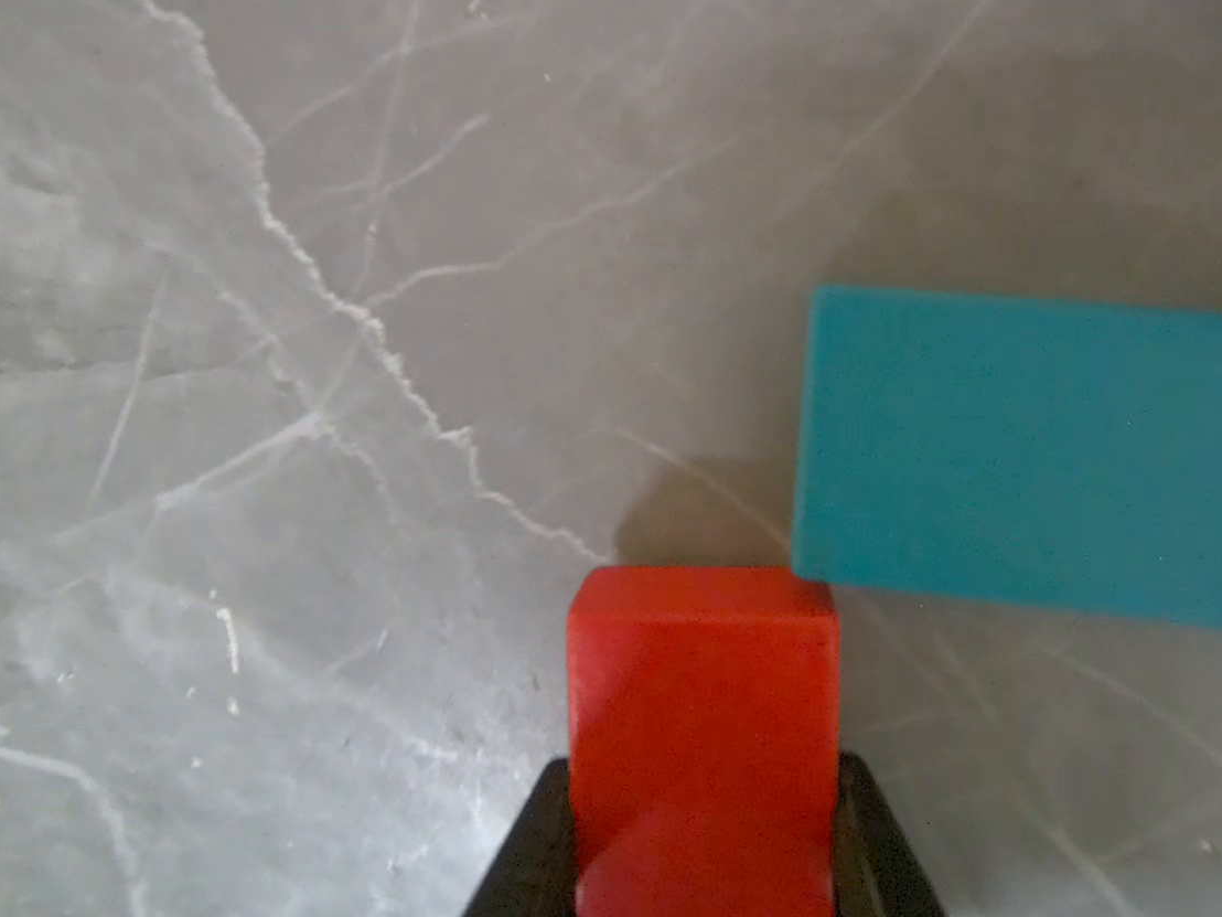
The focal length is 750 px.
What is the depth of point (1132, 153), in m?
0.081
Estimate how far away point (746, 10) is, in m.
0.085
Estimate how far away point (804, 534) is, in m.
0.075
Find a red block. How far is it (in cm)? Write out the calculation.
Position in the image: (700, 652)
Edge pixels: (571, 799), (835, 799)
Apparent size = 835 - 571 = 264 px
Actual size ≈ 2.7 cm
Distance = focal length · actual size / apparent size = 750 · 2.7 / 264 = 7.7 cm
